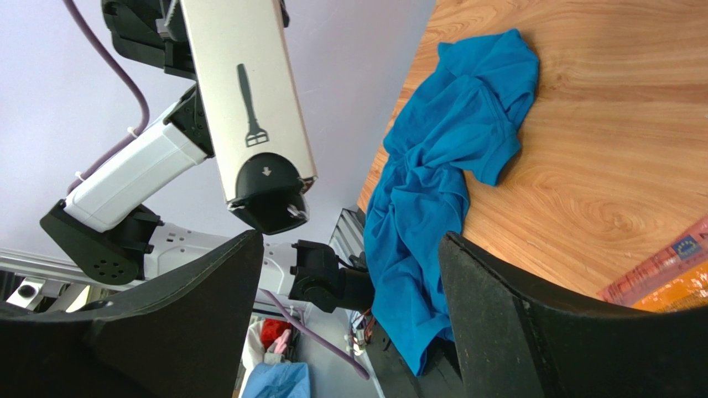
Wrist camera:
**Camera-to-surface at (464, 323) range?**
0.115 m.

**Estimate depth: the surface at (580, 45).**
0.349 m.

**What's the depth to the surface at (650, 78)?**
0.276 m.

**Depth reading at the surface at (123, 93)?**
0.669 m.

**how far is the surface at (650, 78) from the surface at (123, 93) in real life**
0.778 m.

